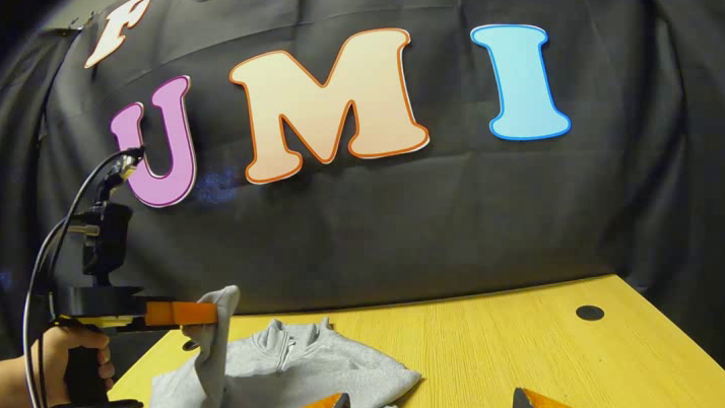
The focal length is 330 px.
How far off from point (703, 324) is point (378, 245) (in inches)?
35.66

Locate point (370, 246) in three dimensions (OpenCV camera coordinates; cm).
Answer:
(1.5, 9.7, 66.2)

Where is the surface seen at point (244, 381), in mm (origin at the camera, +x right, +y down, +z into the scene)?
(-215, 313, 442)

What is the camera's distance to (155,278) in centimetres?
75.9

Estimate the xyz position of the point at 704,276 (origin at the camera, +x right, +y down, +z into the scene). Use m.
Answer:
(0.857, 0.154, 0.462)

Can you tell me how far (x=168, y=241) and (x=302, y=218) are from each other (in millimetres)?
386

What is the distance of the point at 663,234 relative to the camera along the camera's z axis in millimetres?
537

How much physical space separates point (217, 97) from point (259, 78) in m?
0.106

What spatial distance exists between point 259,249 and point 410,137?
0.418 metres

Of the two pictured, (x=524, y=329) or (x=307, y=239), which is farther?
(x=307, y=239)

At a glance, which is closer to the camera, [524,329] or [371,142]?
[524,329]

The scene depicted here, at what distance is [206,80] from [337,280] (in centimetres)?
61.3

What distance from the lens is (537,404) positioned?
97mm

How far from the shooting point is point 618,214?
561 millimetres

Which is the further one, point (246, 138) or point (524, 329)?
point (246, 138)

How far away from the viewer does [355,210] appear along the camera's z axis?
0.656 m

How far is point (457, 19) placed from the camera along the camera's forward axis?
58.9 cm

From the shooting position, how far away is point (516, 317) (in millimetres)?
518

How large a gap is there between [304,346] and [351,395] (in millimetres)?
201

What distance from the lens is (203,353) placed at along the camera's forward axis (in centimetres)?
32.8

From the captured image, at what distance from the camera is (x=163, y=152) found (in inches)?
26.44
